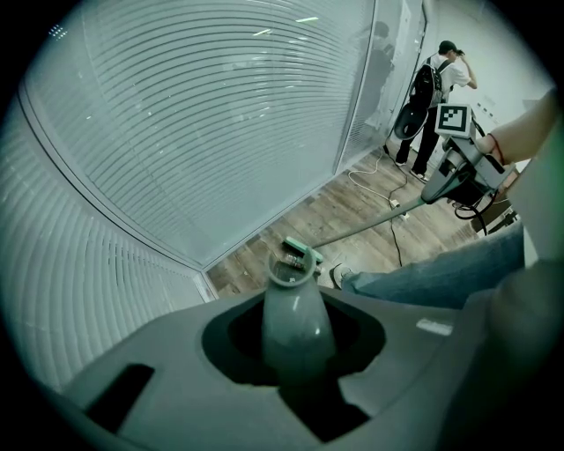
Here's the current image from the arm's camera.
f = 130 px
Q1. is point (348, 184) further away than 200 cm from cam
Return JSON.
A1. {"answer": false}

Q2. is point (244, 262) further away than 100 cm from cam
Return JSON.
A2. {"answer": false}

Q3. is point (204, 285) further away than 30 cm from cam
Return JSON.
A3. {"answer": true}

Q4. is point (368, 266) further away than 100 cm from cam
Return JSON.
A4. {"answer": false}

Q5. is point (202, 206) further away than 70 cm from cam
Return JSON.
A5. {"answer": false}

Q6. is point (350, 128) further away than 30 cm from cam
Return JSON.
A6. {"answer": true}

